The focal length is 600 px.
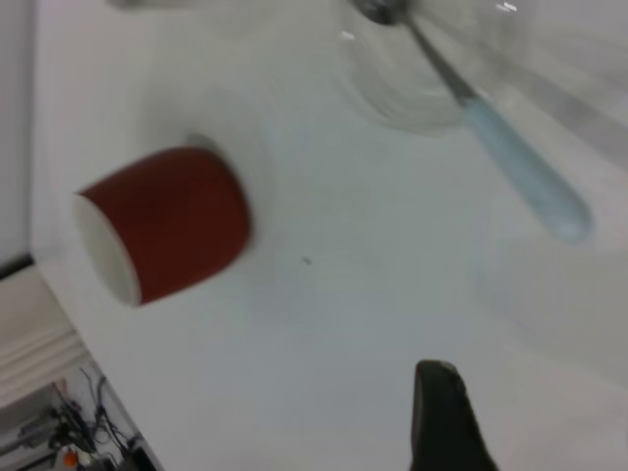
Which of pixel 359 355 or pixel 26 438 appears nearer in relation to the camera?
pixel 359 355

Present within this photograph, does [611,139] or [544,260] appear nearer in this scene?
[611,139]

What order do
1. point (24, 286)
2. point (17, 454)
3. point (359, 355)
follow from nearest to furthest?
point (359, 355)
point (24, 286)
point (17, 454)

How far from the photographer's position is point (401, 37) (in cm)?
25.0

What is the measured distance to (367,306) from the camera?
345 mm

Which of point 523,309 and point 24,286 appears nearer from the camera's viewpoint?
point 523,309

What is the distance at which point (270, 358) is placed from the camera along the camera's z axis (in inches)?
18.58

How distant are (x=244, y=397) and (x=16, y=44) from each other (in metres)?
0.40

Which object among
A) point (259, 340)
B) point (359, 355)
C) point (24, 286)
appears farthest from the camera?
point (24, 286)

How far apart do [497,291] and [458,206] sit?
4.2 centimetres

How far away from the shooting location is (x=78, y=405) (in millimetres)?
1765

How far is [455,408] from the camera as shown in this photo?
0.10 meters

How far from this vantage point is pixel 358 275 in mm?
339

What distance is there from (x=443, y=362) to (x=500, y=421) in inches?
1.55

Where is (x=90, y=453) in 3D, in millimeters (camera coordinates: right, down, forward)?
(-711, 694, 1967)

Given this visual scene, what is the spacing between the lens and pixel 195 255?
37.2 centimetres

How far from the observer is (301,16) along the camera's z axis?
28.9cm

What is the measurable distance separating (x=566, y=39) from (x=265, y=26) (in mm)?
160

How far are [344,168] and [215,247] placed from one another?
4.50 inches

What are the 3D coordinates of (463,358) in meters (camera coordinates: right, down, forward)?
(0.078, 0.059, 0.303)

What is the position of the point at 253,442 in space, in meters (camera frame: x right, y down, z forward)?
(-0.053, 0.195, 0.582)

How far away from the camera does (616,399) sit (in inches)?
9.63

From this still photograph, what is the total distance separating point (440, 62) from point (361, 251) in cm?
11.9
